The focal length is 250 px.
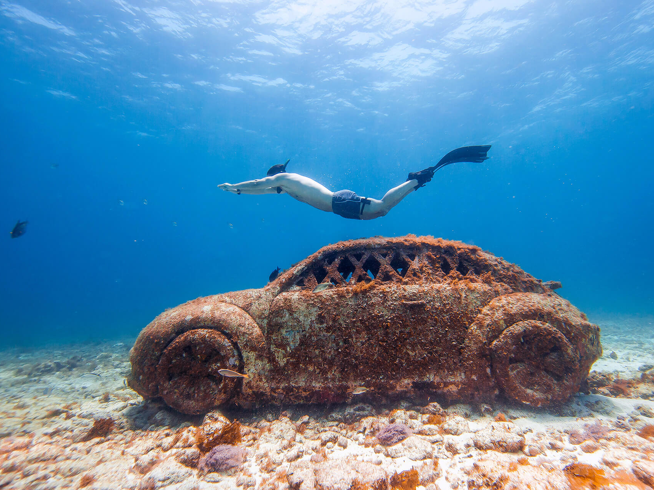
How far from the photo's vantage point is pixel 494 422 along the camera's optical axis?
10.5ft

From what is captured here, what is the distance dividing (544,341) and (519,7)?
102ft

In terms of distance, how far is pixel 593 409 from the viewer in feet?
11.4

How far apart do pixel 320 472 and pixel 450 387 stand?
2085 mm

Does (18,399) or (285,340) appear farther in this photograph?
(18,399)

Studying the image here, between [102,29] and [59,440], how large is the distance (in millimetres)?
31867

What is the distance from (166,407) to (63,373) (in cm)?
828

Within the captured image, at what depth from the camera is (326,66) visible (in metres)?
26.8

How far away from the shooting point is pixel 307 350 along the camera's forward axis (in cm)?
373

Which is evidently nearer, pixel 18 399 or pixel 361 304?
pixel 361 304

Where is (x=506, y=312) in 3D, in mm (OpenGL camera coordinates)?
(2589, -972, -3528)

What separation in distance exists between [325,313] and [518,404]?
3.07 meters

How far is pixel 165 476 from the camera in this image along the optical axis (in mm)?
2656

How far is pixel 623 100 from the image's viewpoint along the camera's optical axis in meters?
33.3

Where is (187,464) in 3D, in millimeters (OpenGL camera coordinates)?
(-1527, -2429, -2845)

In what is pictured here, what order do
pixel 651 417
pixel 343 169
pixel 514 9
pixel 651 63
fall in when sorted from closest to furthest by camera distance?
pixel 651 417
pixel 514 9
pixel 651 63
pixel 343 169

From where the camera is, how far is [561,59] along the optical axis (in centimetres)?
2507

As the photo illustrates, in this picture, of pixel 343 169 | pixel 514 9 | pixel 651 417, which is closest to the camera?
pixel 651 417

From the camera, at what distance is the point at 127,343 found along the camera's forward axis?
15.5 m

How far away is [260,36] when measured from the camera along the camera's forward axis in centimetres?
2340

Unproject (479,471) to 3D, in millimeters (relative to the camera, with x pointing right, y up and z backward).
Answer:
(1436, -2123, -2314)

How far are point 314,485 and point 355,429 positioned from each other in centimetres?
106

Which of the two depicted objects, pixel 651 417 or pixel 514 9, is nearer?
pixel 651 417
